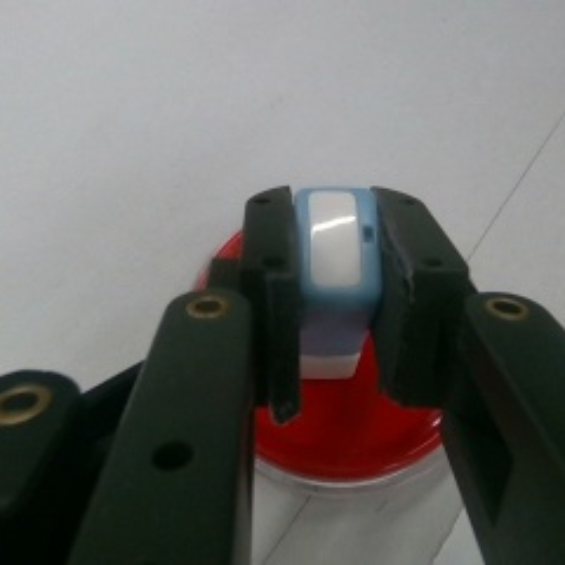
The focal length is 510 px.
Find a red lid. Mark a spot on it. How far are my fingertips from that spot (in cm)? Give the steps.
Where the fingertips would meet: at (316, 260), depth: about 10.8 cm
Red lid: at (354, 439), depth: about 11.8 cm
Forward = object depth - fingertip depth = 11.8 - 10.8 = 1.0 cm
Right of the fingertips: about 0.9 cm
Down from the fingertips: about 4.1 cm
Total distance = sqrt(forward^2 + right^2 + down^2) = sqrt(1.0^2 + 0.9^2 + 4.1^2) = 4.3 cm
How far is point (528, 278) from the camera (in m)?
0.153
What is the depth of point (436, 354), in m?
0.087
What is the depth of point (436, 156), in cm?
17.4
